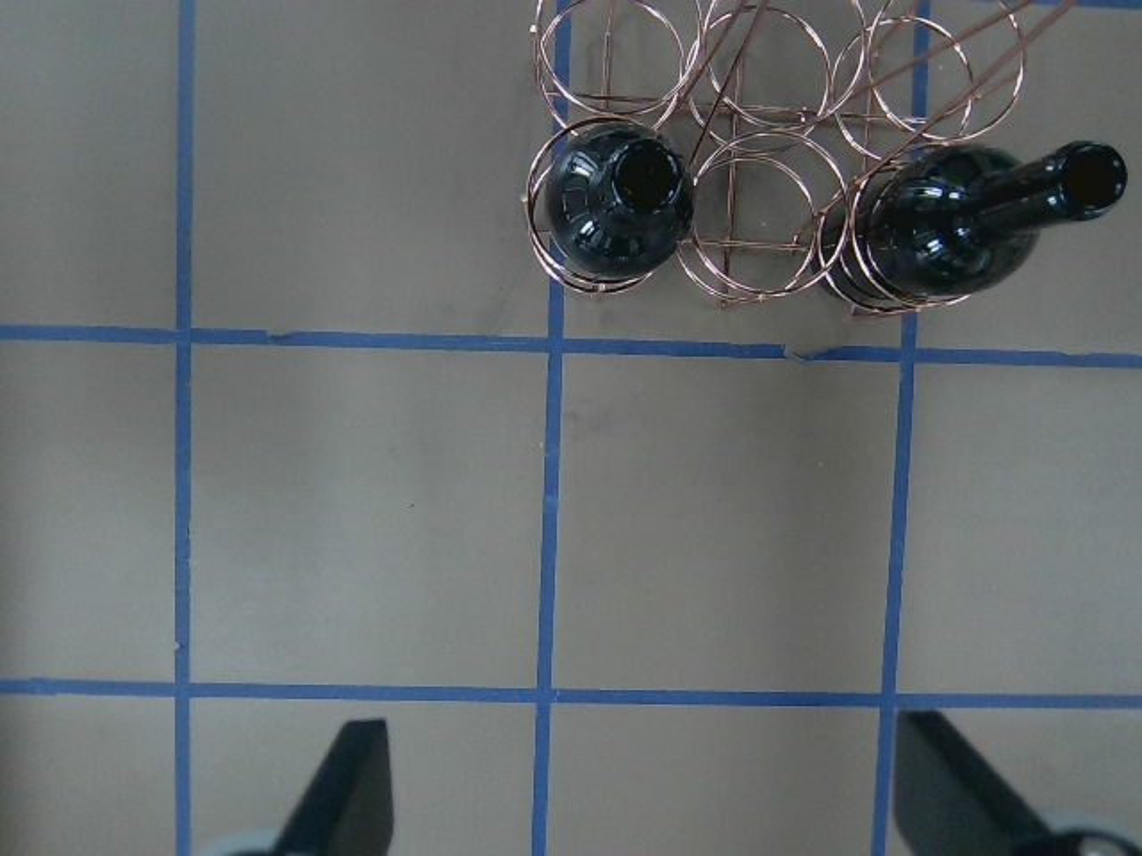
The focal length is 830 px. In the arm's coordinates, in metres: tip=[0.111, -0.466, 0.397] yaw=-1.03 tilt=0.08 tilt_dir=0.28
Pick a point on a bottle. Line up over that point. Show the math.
Bottle: at (620, 188)
Spot straight below the gripper: (582, 508)
Gap right in the image ≈ 0.009 m
Gap up in the image ≈ 0.143 m
Image right, in the arm's axes = (cos(yaw), sin(yaw)) = (cos(-1.03), sin(-1.03)) = (0.515, -0.857)
Image up, in the arm's axes = (-sin(yaw), cos(yaw)) = (0.857, 0.515)
Move = gap right × image right + gap up × image up = 0.009 × (0.515, -0.857) + 0.143 × (0.857, 0.515) = (0.127, 0.066) m
New position = tip + move = (0.111, -0.466) + (0.127, 0.066) = (0.238, -0.400) m
Distance to move = √(0.127² + 0.066²) = 0.143 m
Already lined up (within 0.02 m)? 0.143 ≥ 0.02, so no
